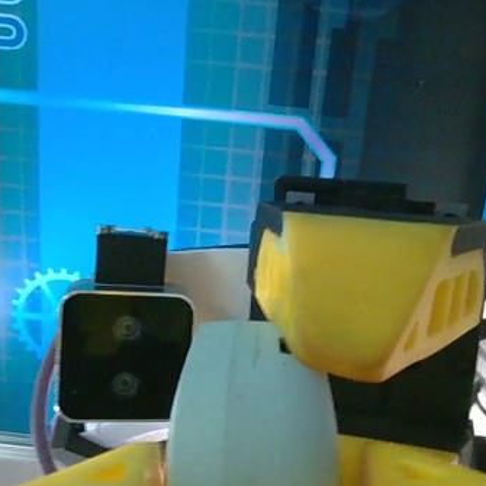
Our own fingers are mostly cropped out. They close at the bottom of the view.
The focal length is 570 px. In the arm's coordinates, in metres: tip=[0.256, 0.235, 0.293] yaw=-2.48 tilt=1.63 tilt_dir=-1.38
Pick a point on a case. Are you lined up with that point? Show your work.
Case: at (251, 446)
Where the gripper would land if it went straight down: right of the image
Error right in the image ≈ 0.008 m, after correcting for the viewing angle (in raw pixels, the point is left of the landing spot)
Error up in the image ≈ -0.014 m
Image right, in the arm's axes = (cos(yaw), sin(yaw)) = (cos(-2.48), sin(-2.48)) = (-0.789, -0.614)
Image up, in the arm's axes = (-sin(yaw), cos(yaw)) = (0.614, -0.789)
Move = error right × image right + error up × image up = 0.008 × (-0.789, -0.614) + (-0.014) × (0.614, -0.789) = (-0.015, 0.006) m
Goal = tip + move = (0.256, 0.235) + (-0.015, 0.006) = (0.241, 0.241) m
Distance to move = √((-0.015)² + 0.006²) = 0.016 m
Lined up (within 0.02 m)? 0.016 < 0.02, so yes
